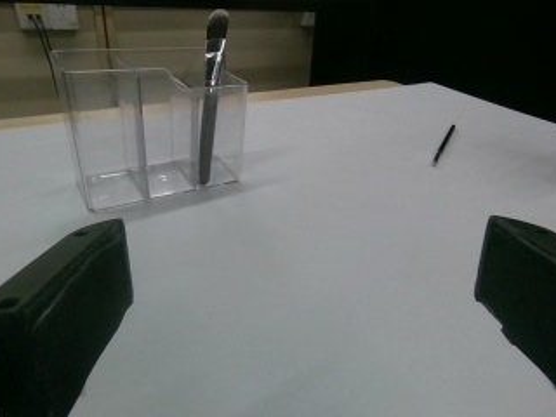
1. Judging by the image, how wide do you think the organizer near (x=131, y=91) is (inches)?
5 in.
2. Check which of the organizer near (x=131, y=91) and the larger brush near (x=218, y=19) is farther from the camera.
The larger brush.
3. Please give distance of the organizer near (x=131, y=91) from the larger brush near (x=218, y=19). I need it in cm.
11 cm.
